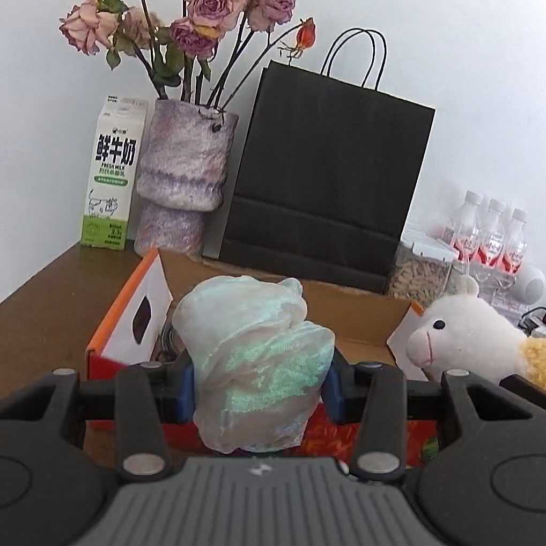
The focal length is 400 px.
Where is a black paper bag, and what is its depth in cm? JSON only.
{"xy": [324, 179], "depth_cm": 54.4}
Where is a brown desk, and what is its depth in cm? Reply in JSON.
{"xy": [14, 318], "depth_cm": 34.5}
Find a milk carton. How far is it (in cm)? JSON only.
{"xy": [111, 176], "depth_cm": 54.6}
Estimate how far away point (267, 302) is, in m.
0.128
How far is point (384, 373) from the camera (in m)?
0.096
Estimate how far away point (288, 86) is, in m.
0.514
